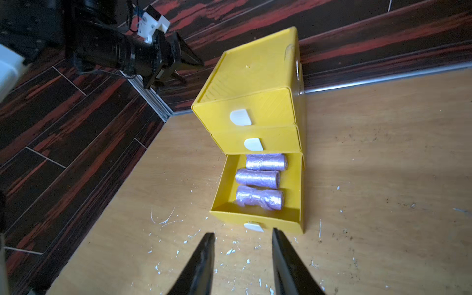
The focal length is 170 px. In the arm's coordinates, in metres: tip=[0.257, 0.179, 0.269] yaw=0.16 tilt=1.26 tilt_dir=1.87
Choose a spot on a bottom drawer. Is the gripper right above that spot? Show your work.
Bottom drawer: pixel (255, 217)
Spot straight below the gripper: (301, 291)
Error right in the image ≈ -0.051 m
Error up in the image ≈ 0.094 m
Image right, in the arm's axes = (cos(yaw), sin(yaw)) = (cos(0.16), sin(0.16)) = (0.987, 0.159)
Image up, in the arm's axes = (-sin(yaw), cos(yaw)) = (-0.159, 0.987)
Move = error right × image right + error up × image up = -0.051 × (0.987, 0.159) + 0.094 × (-0.159, 0.987) = (-0.065, 0.085) m
Goal = tip + move = (0.257, 0.179) + (-0.065, 0.085) = (0.192, 0.264) m
Length of the move = √((-0.065)² + 0.085²) = 0.107 m
Lined up (within 0.02 m)? 0.107 ≥ 0.02, so no
